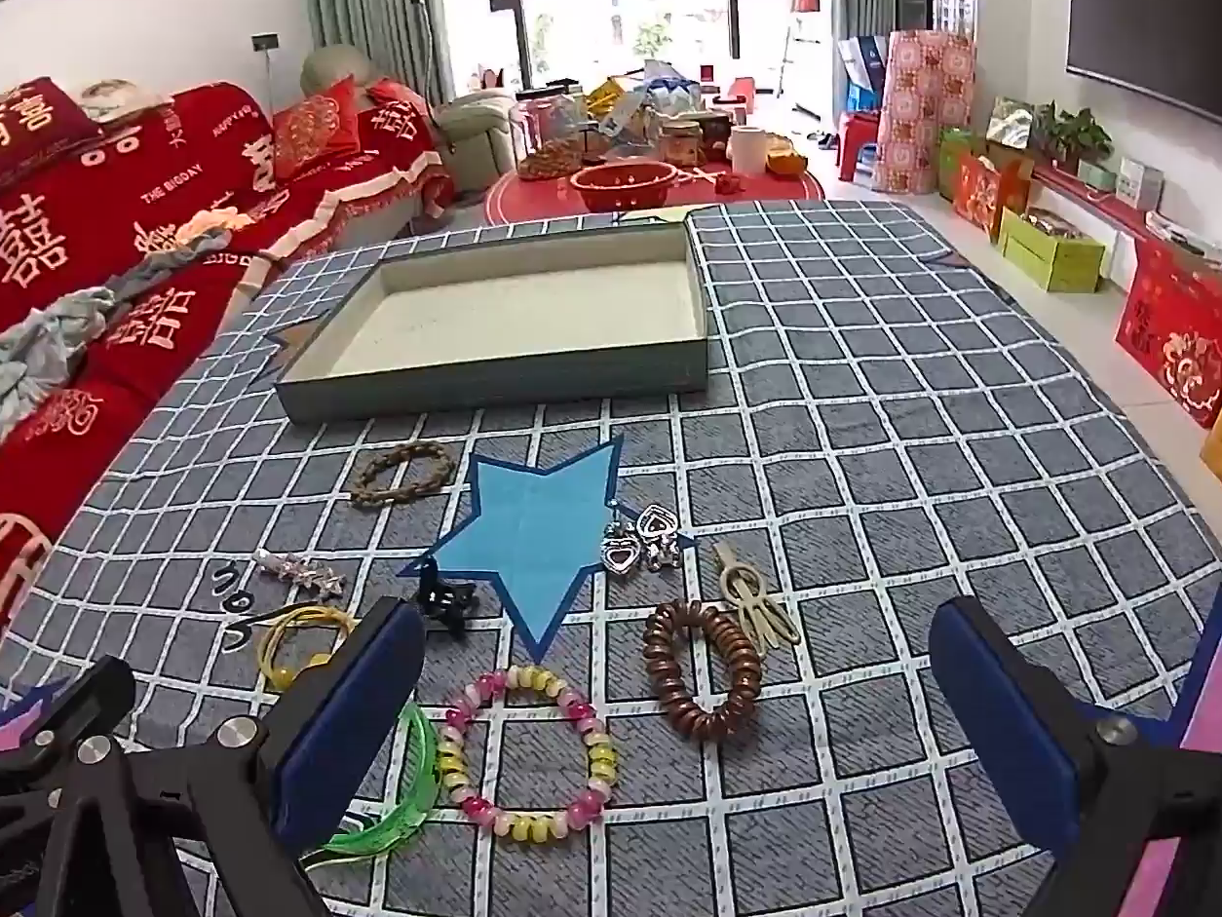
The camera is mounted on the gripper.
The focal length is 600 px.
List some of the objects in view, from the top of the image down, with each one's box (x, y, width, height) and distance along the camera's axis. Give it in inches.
green cardboard box: [999, 208, 106, 85]; 63.7 in
gray rectangular box: [276, 223, 432, 201]; 17.4 in
brown braided bracelet: [349, 440, 106, 68]; 12.1 in
silver heart earring: [600, 501, 44, 78]; 10.3 in
silver heart earring: [635, 503, 44, 68]; 10.7 in
silver hair clip: [252, 549, 93, 48]; 9.9 in
brown braided bracelet: [643, 600, 119, 142]; 8.6 in
yellow hair tie: [257, 604, 98, 89]; 8.0 in
green plastic bracelet: [302, 703, 137, 166]; 6.5 in

